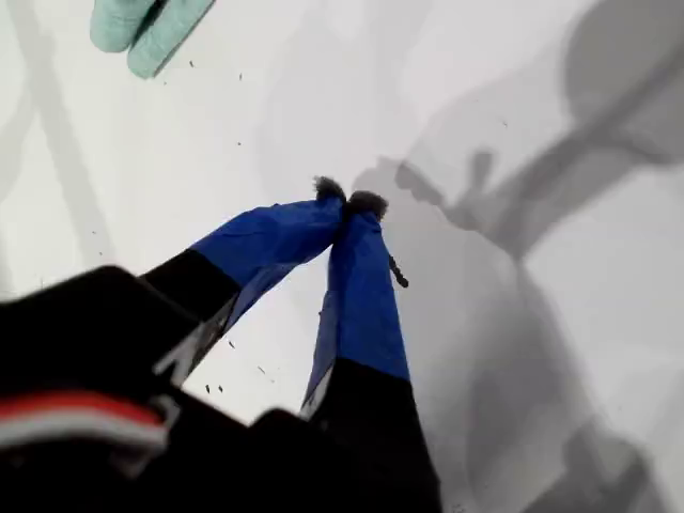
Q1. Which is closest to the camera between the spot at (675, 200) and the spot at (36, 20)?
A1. the spot at (675, 200)

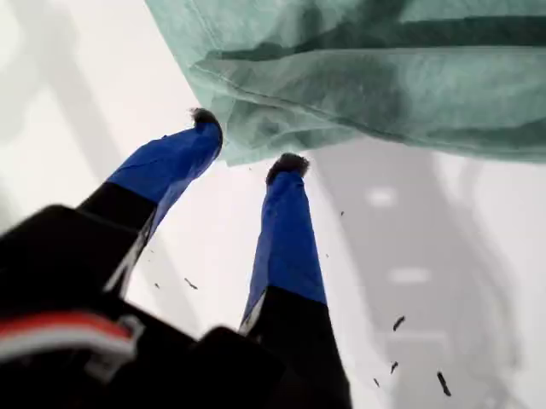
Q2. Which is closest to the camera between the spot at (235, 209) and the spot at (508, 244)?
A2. the spot at (508, 244)

